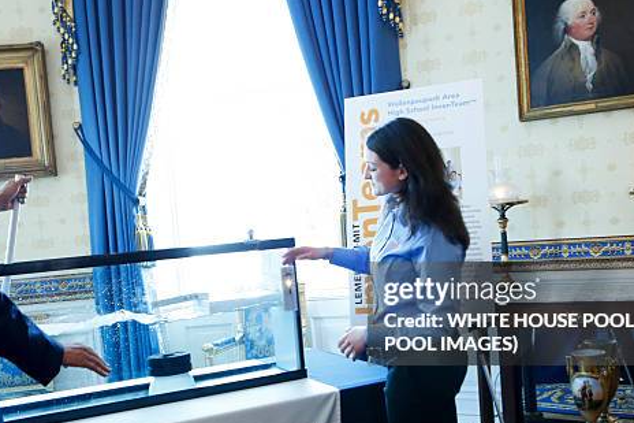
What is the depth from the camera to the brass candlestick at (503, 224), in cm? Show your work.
Opposite edges: (509, 198), (505, 262)
True span across the line of sight ≈ 38.3 cm
Apparent span = √((509 − 505)² + (262 − 198)²) = 64 px
Focal length ≈ 690 px
Distance = focal length × true span ÷ apparent span = 690 × 38.3 ÷ 64 = 412.9 cm
